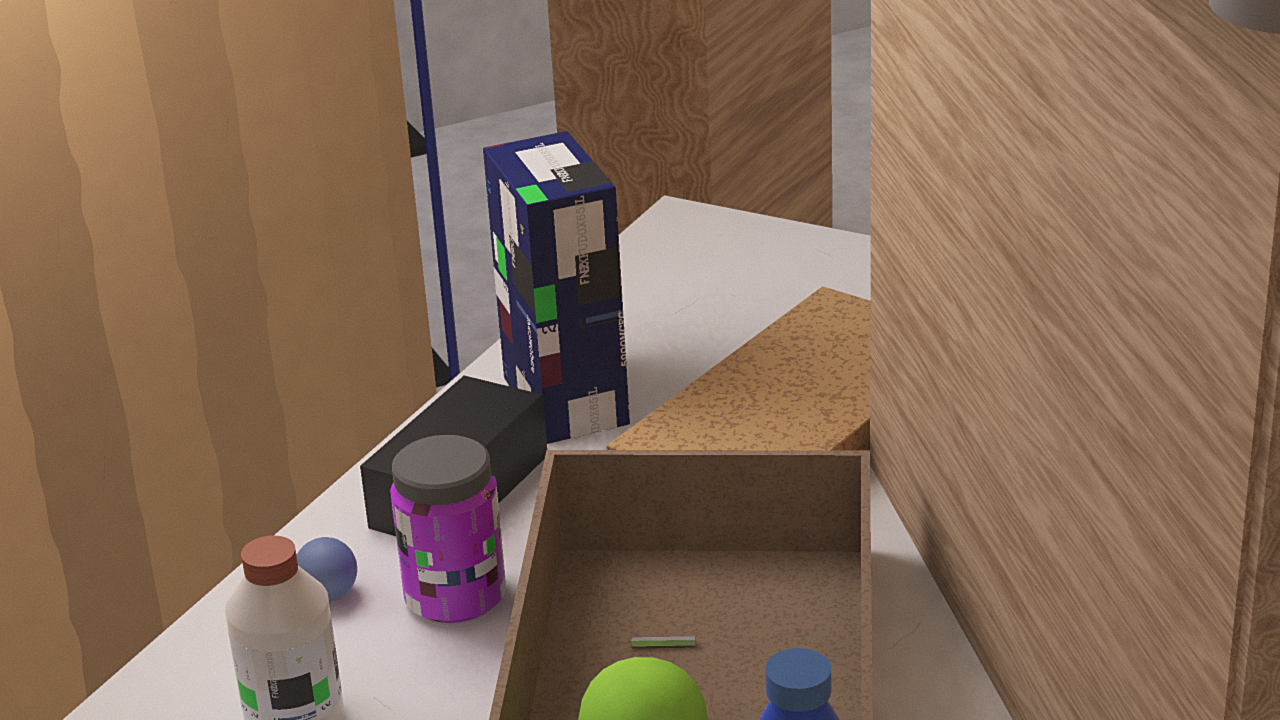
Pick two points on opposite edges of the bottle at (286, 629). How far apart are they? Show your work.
Physical span ≈ 5.7 cm
Opposite edges: (229, 638), (331, 623)
Span in pixels = √((331 - 229)² + (638 - 623)²) = 103 px
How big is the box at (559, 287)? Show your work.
Physical span ≈ 20.8 cm
Opposite edges: (546, 135), (573, 437)
Span in pixels = √((573 - 546)² + (437 - 135)²) = 303 px
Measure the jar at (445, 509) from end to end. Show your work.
Physical span ≈ 11.4 cm
Opposite edges: (438, 435), (456, 622)
Span in pixels = √((456 - 438)² + (622 - 435)²) = 188 px
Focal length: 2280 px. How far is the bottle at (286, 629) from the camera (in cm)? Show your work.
Distance from the camera = focal length × physical span / span in pixels = 2280 × 5.7 / 103 = 126.2 cm
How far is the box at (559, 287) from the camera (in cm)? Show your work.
Distance from the camera = focal length × physical span / span in pixels = 2280 × 20.8 / 303 = 156.5 cm
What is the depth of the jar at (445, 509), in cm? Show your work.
Distance from the camera = focal length × physical span / span in pixels = 2280 × 11.4 / 188 = 138.3 cm
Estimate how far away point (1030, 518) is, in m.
1.203
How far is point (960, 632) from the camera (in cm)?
136.0
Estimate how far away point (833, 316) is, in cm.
163.5
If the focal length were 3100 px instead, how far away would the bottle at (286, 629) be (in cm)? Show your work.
Distance from the camera = focal length × physical span / span in pixels = 3100 × 5.7 / 103 = 171.6 cm
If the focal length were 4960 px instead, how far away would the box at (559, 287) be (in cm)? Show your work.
Distance from the camera = focal length × physical span / span in pixels = 4960 × 20.8 / 303 = 340.5 cm
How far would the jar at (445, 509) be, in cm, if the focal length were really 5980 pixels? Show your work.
Distance from the camera = focal length × physical span / span in pixels = 5980 × 11.4 / 188 = 362.6 cm
